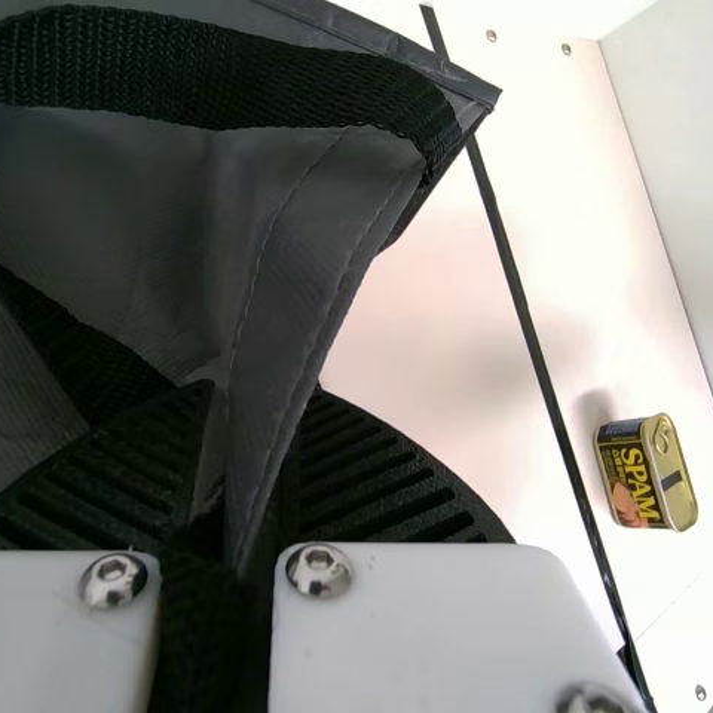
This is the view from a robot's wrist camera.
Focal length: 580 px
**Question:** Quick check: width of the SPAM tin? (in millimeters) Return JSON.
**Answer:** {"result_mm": 69}

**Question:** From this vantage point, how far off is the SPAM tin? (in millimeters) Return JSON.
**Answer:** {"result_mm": 485}

